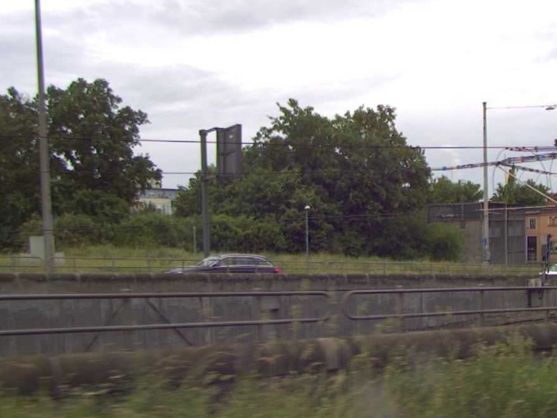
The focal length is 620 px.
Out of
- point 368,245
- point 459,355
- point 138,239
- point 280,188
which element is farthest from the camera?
point 368,245

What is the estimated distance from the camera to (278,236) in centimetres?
4921

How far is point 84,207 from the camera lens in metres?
44.6

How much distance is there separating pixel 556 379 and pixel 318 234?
46.3 meters

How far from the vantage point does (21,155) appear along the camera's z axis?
151 feet

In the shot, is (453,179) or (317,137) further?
(453,179)

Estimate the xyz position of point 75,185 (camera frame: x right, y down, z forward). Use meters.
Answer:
(-14.45, -1.52, 45.86)

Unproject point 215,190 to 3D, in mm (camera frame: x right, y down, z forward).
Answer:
(-5890, -1611, 59619)

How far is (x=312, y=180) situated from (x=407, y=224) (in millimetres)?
9257

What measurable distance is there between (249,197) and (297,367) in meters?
47.6

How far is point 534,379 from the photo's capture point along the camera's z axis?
534cm

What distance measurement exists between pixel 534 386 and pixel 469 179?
7627 centimetres

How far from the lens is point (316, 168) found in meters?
55.2

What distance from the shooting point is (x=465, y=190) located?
255ft

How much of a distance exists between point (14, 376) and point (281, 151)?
43.2m

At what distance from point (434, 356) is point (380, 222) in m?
52.5

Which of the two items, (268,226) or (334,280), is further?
(268,226)

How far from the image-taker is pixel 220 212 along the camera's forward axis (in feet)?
160

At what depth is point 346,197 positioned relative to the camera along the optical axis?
183 feet

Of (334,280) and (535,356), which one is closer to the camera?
(535,356)

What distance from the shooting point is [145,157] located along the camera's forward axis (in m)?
50.9

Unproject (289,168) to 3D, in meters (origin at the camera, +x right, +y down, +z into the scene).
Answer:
(1.05, -3.45, 55.43)

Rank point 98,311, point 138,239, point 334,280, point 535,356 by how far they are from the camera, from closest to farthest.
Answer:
point 535,356
point 98,311
point 334,280
point 138,239
